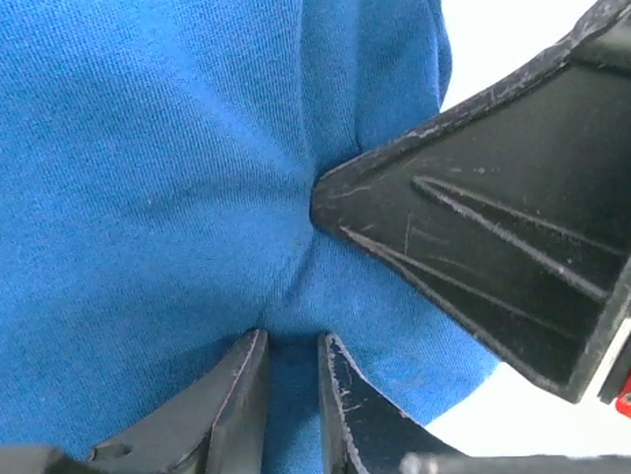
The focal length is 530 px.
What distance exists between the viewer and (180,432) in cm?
7.9

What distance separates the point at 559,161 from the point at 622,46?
0.074ft

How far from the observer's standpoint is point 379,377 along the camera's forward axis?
0.508ft

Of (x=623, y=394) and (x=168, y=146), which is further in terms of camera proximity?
(x=168, y=146)

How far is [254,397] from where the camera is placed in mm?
108

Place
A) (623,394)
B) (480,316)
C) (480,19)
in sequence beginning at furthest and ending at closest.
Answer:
(480,19) → (480,316) → (623,394)

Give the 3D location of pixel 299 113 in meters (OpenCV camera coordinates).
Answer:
(-0.004, -0.030, 0.130)

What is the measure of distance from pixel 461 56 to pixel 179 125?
0.104m

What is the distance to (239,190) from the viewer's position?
127 mm

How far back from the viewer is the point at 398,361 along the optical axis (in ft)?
0.513

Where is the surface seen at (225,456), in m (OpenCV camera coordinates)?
(-0.013, 0.031, 0.074)

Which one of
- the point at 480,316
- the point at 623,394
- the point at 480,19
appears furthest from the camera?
the point at 480,19

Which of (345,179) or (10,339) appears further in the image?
(345,179)

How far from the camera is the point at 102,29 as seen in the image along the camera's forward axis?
105 mm

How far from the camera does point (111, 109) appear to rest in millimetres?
109

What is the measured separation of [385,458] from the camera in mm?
68

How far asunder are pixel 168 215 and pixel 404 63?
0.235 ft

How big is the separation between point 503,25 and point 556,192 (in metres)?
0.106

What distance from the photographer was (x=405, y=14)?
13.6 centimetres

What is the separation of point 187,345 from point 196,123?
5.3cm

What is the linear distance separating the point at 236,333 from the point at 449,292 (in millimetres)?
54

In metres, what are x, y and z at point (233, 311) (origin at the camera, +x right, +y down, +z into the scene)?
(-0.021, 0.019, 0.133)
